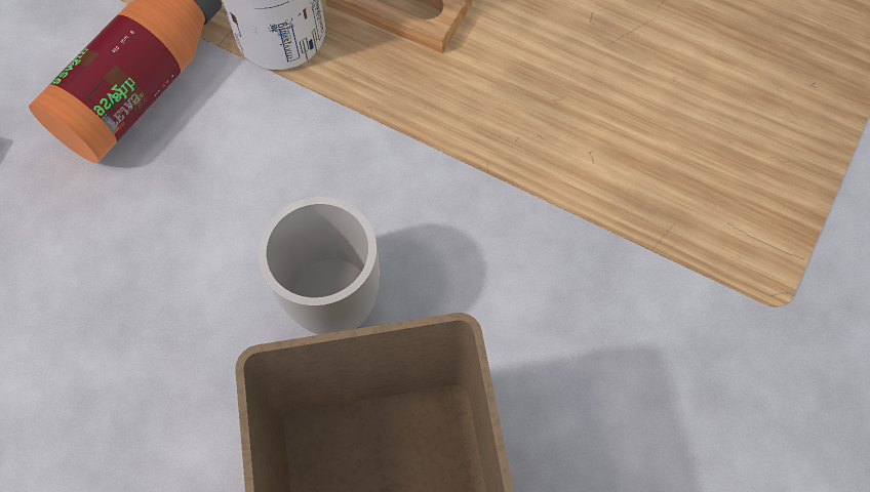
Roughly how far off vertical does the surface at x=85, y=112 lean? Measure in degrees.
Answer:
54 deg.
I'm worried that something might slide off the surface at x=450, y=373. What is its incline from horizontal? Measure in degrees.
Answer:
90 deg.
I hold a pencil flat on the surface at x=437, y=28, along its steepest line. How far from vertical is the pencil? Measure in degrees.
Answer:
90 deg.
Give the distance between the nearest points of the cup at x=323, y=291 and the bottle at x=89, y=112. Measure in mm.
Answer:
119 millimeters.
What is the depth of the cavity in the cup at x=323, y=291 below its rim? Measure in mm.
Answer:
57 millimeters.
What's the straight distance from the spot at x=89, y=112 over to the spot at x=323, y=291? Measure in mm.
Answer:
154 millimeters.
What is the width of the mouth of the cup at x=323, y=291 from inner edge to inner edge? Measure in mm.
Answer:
48 millimeters.
